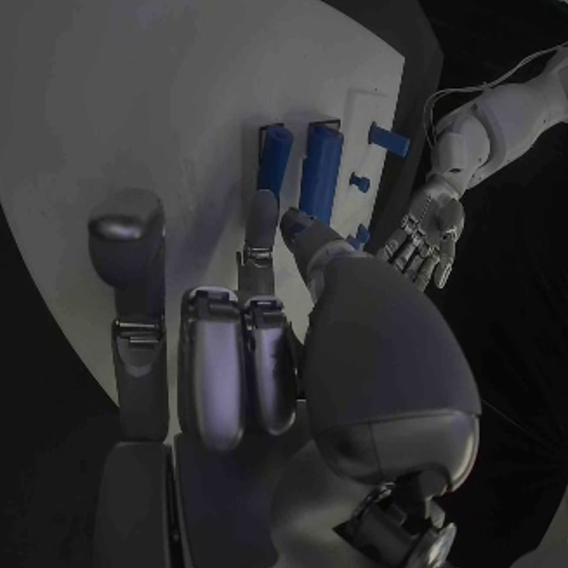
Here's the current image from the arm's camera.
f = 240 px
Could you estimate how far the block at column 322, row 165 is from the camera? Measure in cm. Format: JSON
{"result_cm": 14.1}

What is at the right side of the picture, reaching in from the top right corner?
A robot arm and hand

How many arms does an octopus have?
An octopus has eight arms.

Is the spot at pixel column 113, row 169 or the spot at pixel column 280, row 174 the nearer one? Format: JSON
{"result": "spot at pixel column 113, row 169"}

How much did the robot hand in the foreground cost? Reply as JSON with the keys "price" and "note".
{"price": null, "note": "The price can't be told from the photo."}

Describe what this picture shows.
A dark metallic robot hand in the foreground reaches toward blue pieces on a pale table, with another robot arm and hand at the right.

